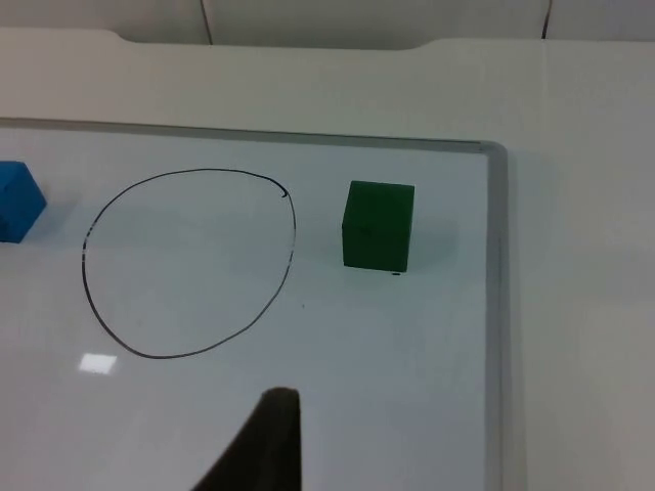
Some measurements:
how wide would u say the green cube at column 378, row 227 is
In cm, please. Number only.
5.0
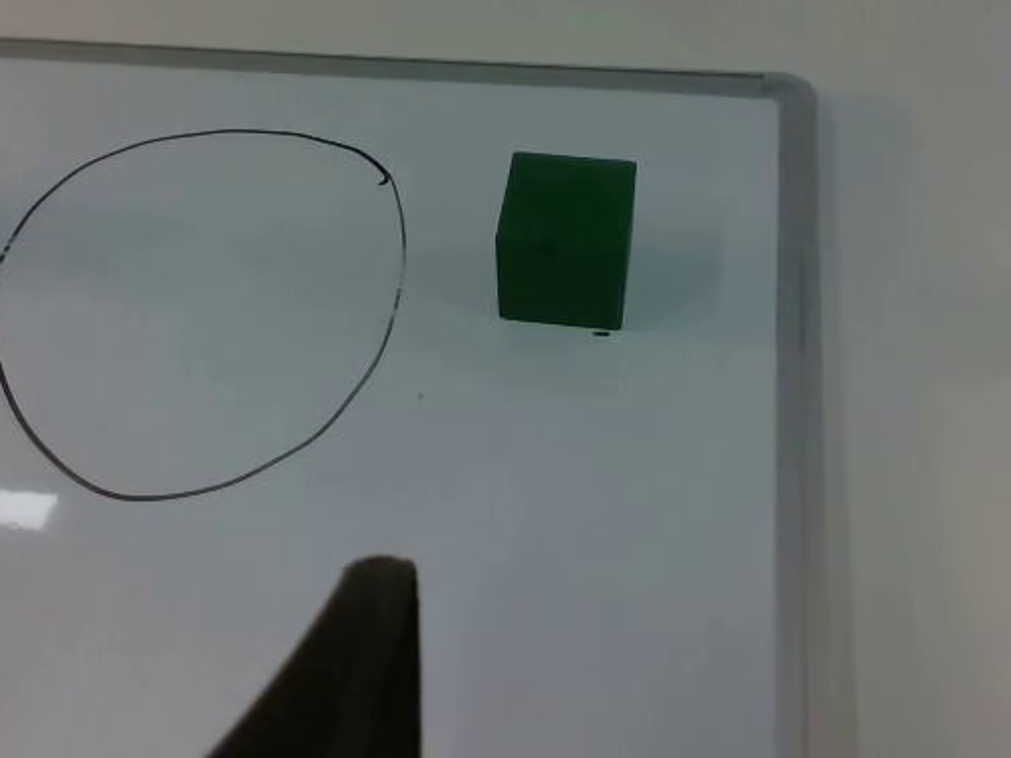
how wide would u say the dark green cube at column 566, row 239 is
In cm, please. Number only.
5.0
